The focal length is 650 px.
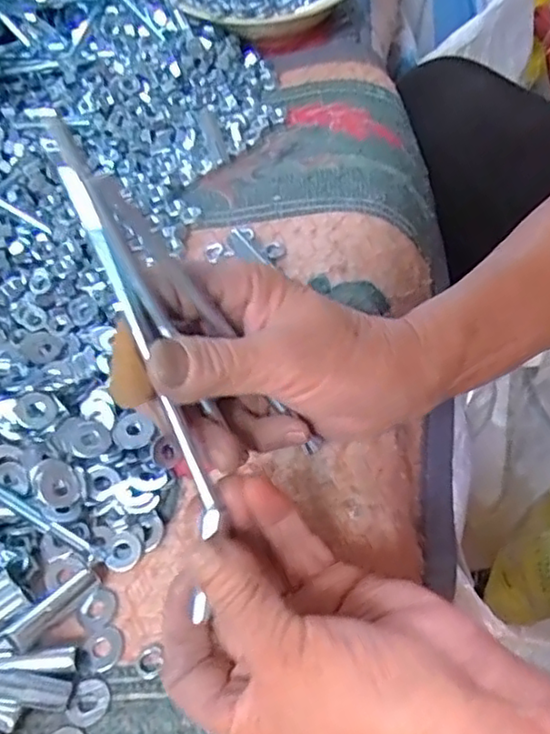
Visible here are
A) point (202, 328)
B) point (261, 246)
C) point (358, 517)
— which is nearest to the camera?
point (202, 328)

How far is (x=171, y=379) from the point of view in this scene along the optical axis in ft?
0.78

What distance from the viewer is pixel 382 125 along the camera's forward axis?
468 mm

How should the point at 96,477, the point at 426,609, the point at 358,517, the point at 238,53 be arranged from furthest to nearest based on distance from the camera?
the point at 238,53
the point at 96,477
the point at 358,517
the point at 426,609

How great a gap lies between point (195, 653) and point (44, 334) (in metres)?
0.21

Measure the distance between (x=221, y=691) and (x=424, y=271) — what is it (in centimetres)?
29.0

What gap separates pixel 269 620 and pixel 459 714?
69 millimetres

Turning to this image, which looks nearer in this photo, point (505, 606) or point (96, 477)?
point (96, 477)

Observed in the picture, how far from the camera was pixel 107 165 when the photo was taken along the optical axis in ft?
1.53

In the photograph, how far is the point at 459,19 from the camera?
2.997 ft

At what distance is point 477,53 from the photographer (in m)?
0.67

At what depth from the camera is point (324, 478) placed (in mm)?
316

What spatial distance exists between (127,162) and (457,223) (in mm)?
242

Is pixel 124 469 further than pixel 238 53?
No

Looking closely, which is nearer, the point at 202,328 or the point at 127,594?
the point at 202,328

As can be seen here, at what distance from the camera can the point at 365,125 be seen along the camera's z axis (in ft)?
1.52

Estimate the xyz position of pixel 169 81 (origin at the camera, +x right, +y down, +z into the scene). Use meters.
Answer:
(-0.071, -0.200, 0.492)

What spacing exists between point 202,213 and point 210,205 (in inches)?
0.40

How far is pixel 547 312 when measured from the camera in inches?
12.49

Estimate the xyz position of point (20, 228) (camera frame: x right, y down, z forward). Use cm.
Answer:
(-15.2, -8.2, 42.9)

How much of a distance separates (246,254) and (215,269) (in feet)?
0.50

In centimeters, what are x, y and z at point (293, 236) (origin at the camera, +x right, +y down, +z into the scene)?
(1.3, -8.0, 41.2)

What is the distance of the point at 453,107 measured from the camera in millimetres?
500
